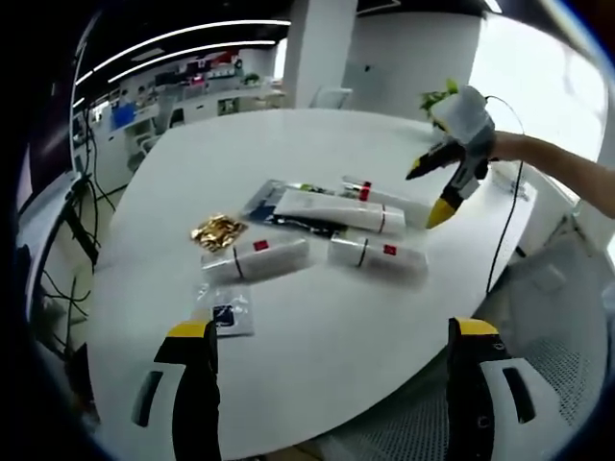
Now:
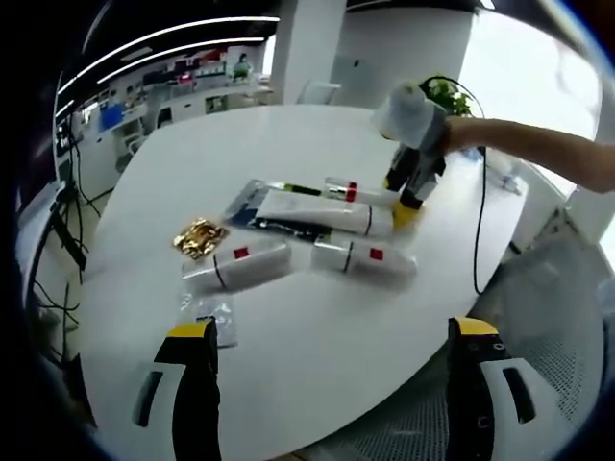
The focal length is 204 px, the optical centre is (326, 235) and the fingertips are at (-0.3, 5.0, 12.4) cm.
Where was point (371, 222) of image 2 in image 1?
[384, 220]
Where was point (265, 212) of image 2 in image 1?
[283, 209]
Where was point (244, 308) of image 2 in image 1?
[261, 299]
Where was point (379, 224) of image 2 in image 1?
[392, 222]
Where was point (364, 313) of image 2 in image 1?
[376, 308]
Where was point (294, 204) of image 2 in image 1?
[311, 202]
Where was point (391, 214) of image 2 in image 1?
[404, 214]
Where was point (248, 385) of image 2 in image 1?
[257, 375]
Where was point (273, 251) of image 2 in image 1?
[291, 245]
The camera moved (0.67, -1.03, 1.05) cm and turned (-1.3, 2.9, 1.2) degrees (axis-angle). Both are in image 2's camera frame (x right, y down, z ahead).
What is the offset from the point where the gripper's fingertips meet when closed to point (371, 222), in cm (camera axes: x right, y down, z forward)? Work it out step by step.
Match in image 1: (384, 220)
Lens distortion: small
Corrected for the turn = (384, 220) rotated by (1.3, -2.9, -1.2) degrees = (373, 214)
Shift in y = 214 − 222 = -8 px, too small to triangulate
Estimated depth ≈ 26.4 cm
Right of the camera = (x − centre x) × depth ÷ focal length = (371 − 326) × 26.4 ÷ 204 = 5.8 cm
Down from the camera = (y − centre y) × depth ÷ focal length = (222 − 235) × 26.4 ÷ 204 = -1.7 cm
From the fingertips = (right, down, depth) − fingertips = (5.8, -1.7, 26.4) − (-0.3, 5.0, 12.4) = (6.1, -6.7, 14.0) cm
Between the fingers? no
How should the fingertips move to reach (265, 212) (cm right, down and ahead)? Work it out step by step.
Match in image 1: (283, 209)
Lens distortion: small
Corrected for the turn = (283, 209) rotated by (1.3, -2.9, -1.2) degrees = (271, 205)
Shift in y = 205 − 212 = -7 px, too small to triangulate
Estimated depth ≈ 26.8 cm
Right of the camera ≈ -8.4 cm
Down from the camera ≈ -3.1 cm
From the fingertips = (right, down, depth) − fingertips = (-8.4, -3.1, 26.8) − (-0.3, 5.0, 12.4) = (-8.1, -8.1, 14.4) cm
Between the fingers? no
